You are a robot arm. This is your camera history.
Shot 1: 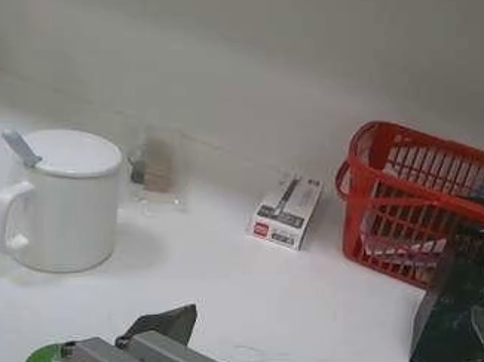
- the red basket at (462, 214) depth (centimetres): 53.1
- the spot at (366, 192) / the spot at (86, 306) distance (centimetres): 27.8
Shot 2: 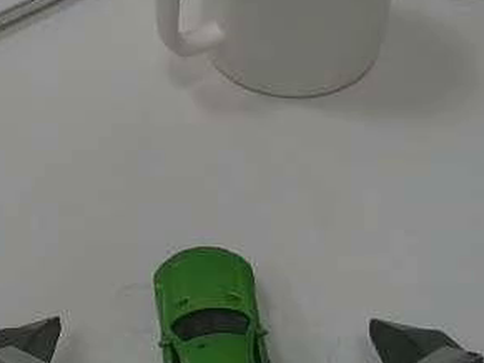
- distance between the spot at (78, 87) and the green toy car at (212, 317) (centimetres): 15.0
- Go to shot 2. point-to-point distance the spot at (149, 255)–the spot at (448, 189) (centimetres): 13.4
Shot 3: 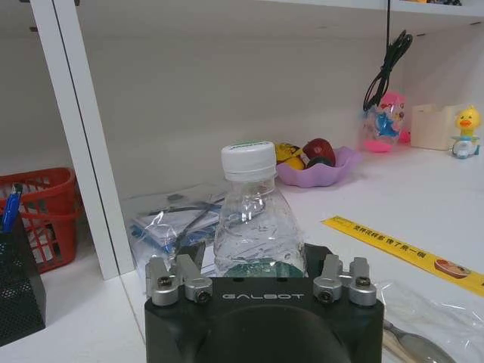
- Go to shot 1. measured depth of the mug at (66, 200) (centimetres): 47.9
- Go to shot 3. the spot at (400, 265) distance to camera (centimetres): 34.2
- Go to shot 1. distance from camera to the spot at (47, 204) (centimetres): 47.7
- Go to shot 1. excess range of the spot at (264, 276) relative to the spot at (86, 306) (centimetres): 8.4
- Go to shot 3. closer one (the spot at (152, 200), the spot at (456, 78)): spot at (152, 200)
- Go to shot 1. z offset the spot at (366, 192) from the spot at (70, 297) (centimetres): 8.9
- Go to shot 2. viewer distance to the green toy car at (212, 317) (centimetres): 22.8
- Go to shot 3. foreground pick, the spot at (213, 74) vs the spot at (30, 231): spot at (30, 231)
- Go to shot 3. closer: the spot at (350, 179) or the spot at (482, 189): spot at (482, 189)
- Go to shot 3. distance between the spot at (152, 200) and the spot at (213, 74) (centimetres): 29.7
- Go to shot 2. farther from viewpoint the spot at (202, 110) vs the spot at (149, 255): spot at (202, 110)
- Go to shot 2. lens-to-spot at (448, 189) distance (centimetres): 29.3
